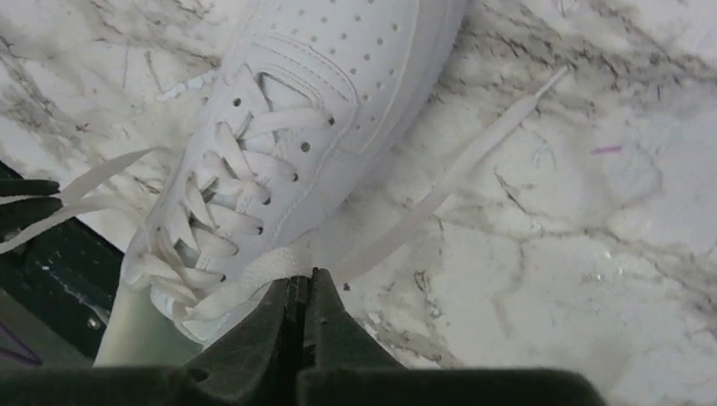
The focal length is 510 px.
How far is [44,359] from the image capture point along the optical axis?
1.522 feet

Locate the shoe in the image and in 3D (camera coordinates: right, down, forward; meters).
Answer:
(345, 58), at (-0.005, -0.055, 0.196)

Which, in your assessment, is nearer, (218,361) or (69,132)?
(218,361)

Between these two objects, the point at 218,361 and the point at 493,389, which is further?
the point at 218,361

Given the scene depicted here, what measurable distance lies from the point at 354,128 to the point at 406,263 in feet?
0.348

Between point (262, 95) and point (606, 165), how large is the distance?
0.153 meters

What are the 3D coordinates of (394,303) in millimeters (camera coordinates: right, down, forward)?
(20, 59, 295)

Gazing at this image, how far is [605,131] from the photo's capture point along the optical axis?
226 mm

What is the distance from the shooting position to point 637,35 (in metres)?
0.211

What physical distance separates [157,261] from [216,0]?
15.5cm

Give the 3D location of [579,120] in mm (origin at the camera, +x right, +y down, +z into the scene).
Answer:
(97, -36, 229)

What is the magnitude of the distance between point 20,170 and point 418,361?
34.5 centimetres

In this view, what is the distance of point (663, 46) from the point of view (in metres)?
0.209

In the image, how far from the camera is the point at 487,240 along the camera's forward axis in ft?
0.860

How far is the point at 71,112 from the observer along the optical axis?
34.9 cm

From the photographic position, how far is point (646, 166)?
224mm

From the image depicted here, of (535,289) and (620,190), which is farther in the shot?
(535,289)

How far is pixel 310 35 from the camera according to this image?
199 millimetres
